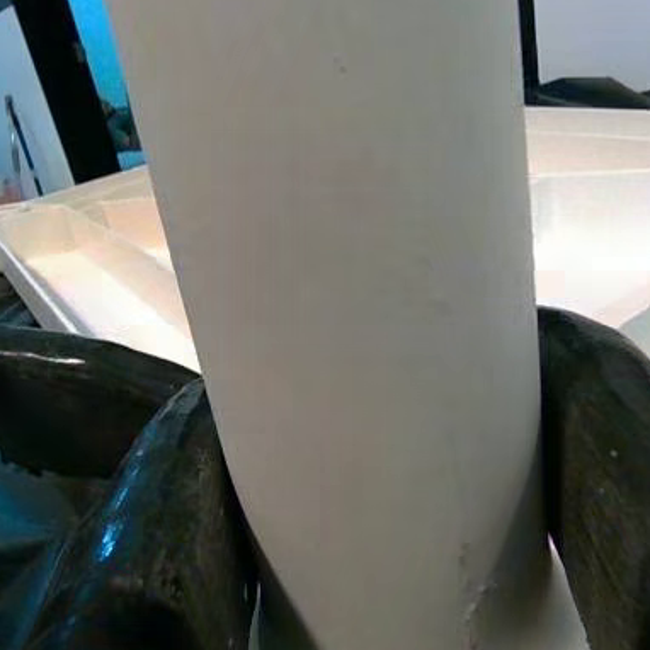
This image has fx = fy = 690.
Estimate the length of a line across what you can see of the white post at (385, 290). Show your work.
Physical size ≈ 3.3 cm
Endpoints: (188, 311), (532, 275)
Size in the image = √((532 - 188)² + (311 - 275)²) = 346 px
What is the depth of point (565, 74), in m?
0.728
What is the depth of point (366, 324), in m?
0.059
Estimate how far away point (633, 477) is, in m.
0.059
